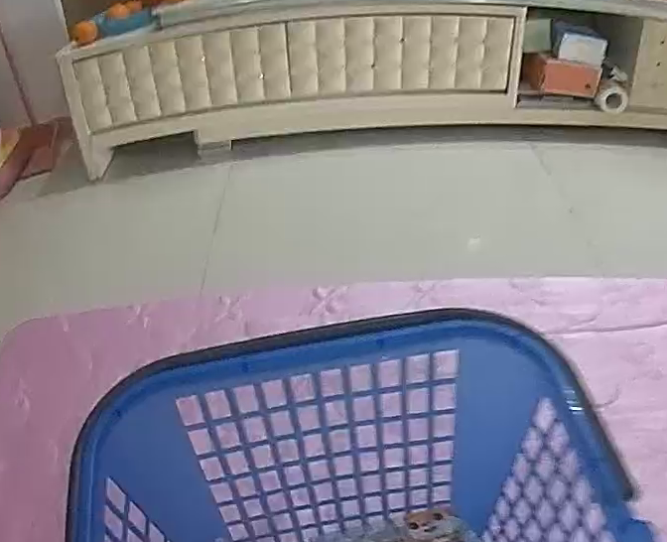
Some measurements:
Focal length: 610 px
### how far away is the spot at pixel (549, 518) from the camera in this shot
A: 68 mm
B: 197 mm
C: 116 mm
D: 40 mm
B: 197 mm

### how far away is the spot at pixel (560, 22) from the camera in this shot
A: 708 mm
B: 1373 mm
B: 1373 mm

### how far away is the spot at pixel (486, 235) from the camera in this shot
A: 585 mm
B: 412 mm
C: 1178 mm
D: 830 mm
C: 1178 mm

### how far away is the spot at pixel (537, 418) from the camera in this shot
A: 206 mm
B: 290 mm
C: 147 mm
A: 206 mm

